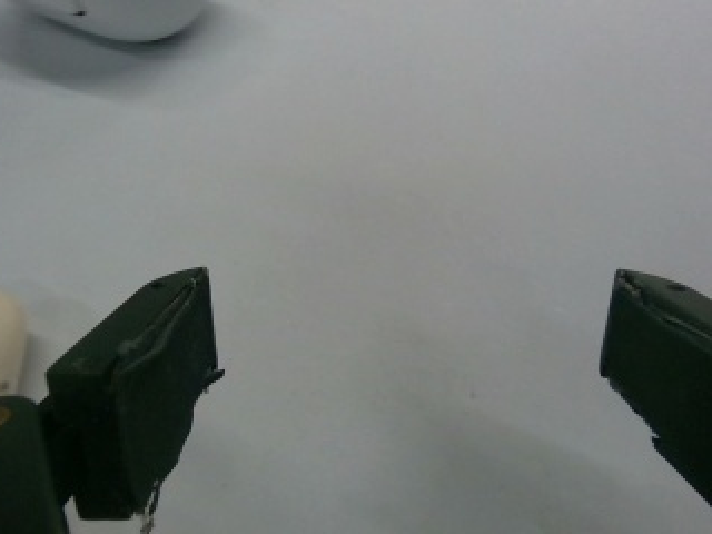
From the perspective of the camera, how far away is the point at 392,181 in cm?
19.0

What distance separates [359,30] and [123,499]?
0.24m

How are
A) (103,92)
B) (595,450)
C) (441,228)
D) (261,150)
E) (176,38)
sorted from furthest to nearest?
(176,38), (103,92), (261,150), (441,228), (595,450)

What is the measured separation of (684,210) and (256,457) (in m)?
0.18

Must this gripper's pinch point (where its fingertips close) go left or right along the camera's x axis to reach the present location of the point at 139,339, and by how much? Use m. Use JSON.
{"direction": "left", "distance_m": 0.043}

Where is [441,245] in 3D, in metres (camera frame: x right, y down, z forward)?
(0.031, -0.008, 0.173)

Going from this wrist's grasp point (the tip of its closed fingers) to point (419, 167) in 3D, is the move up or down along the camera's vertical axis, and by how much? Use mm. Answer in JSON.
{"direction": "up", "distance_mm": 48}

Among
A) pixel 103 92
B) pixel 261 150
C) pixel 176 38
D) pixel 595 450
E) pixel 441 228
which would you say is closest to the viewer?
pixel 595 450

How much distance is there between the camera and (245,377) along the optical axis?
5.74 inches

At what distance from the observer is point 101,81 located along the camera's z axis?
0.751 feet

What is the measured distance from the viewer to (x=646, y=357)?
8.1 cm

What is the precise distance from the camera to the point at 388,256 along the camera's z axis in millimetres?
170

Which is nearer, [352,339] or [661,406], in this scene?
[661,406]

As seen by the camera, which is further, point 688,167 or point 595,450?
point 688,167

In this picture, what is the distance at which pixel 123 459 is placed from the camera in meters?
0.07

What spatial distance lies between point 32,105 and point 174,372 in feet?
0.67

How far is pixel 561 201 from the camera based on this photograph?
0.18 metres

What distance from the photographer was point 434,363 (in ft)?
0.48

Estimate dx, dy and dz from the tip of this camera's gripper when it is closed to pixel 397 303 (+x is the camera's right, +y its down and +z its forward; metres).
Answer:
(0.002, 0.004, 0.048)

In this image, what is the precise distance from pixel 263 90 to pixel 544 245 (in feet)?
0.47

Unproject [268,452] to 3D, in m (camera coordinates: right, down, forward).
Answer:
(-0.024, 0.051, 0.134)

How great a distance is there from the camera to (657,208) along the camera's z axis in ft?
0.60

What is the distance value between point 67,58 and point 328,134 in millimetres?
143

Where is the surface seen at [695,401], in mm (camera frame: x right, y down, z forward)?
(51, 20, 71)

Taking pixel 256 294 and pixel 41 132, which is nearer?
pixel 256 294

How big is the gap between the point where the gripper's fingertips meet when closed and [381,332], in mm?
44
